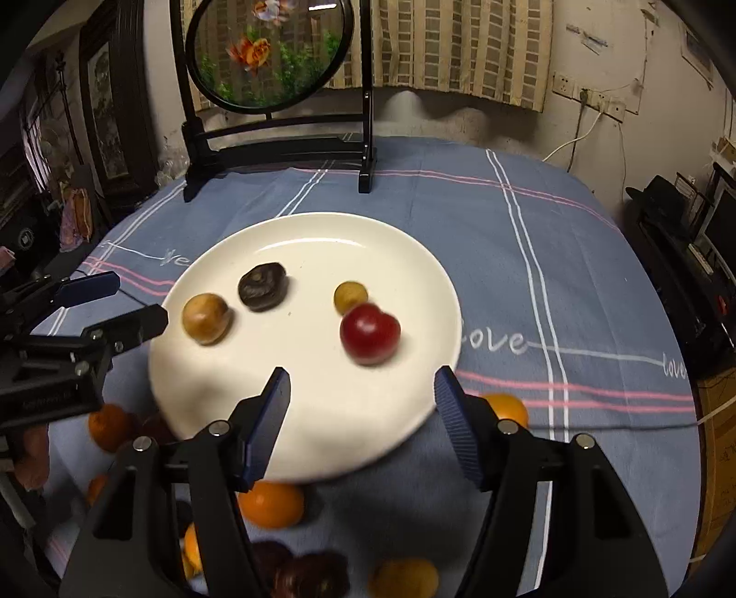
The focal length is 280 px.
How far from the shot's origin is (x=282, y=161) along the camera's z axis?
0.44m

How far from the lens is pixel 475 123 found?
0.82m

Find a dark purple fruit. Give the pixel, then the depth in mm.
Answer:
(262,286), 230 mm

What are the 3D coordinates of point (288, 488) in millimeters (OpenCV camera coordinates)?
(-42, 104, 128)

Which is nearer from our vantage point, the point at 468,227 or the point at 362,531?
the point at 362,531

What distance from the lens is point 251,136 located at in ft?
3.39

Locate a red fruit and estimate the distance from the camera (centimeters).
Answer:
[369, 334], 18.0 centimeters

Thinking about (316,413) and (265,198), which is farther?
(265,198)

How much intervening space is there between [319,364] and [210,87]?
504mm

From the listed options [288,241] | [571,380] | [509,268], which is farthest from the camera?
[288,241]

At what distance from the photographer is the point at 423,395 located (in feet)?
0.54

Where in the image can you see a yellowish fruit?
(405,578)

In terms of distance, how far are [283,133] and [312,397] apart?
3.816ft

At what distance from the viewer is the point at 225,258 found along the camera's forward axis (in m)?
0.27

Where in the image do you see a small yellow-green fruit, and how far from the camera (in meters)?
(350, 296), 0.220 meters

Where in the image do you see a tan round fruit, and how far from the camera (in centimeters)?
(206, 319), 20.3 centimeters

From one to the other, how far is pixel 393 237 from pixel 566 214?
29.0cm

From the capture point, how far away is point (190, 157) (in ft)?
1.37

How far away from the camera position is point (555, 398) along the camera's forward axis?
17.1 centimetres

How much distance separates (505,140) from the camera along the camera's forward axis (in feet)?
2.73

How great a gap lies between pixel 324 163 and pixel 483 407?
0.50 metres

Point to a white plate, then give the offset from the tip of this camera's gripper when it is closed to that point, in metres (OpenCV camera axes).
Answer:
[313, 230], offset (-0.055, -0.110, 0.160)

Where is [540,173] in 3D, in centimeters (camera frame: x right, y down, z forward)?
(33.3, -24.0, 41.9)
